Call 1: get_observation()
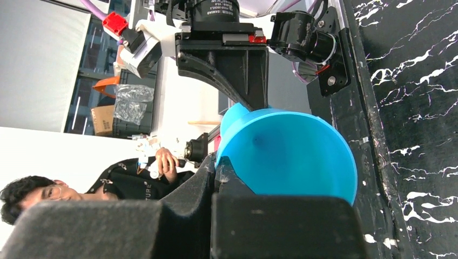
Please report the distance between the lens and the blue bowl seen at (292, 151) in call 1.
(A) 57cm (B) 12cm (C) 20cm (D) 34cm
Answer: (C) 20cm
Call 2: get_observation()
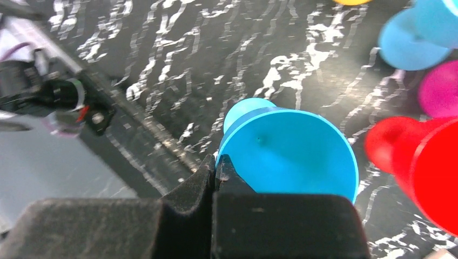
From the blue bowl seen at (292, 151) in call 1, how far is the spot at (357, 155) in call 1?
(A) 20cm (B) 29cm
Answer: (B) 29cm
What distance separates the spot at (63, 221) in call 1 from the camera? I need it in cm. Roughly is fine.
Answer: 3cm
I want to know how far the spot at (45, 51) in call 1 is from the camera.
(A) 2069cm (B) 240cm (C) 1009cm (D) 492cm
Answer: (B) 240cm
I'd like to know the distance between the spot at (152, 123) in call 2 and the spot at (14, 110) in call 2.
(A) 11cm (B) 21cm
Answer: (B) 21cm
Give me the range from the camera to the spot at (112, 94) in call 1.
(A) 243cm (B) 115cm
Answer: (A) 243cm
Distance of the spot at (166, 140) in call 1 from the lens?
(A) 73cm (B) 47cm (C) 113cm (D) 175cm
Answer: (C) 113cm
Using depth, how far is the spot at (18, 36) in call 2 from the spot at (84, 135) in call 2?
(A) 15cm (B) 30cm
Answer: (B) 30cm
